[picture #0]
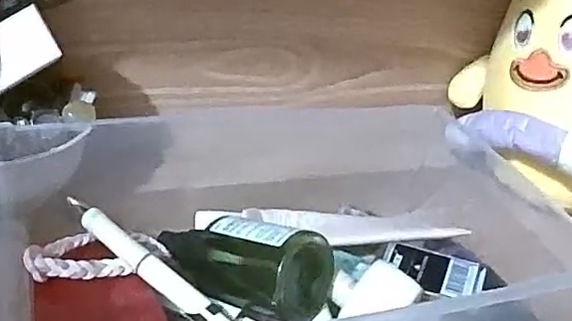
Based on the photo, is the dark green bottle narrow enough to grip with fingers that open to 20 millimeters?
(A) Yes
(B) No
B

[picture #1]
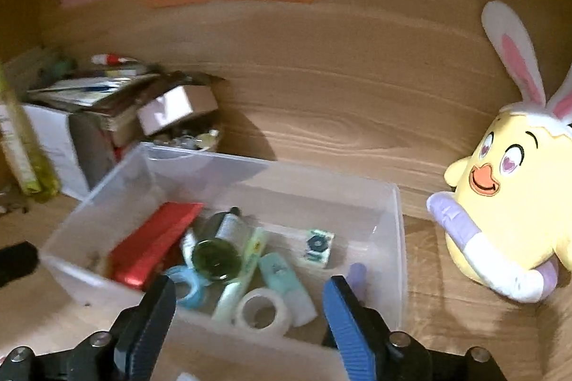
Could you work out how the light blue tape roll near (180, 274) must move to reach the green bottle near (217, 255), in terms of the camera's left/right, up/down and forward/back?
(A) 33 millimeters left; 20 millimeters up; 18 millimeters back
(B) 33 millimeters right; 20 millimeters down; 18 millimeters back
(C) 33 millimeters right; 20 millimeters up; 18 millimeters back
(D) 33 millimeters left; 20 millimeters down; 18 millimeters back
C

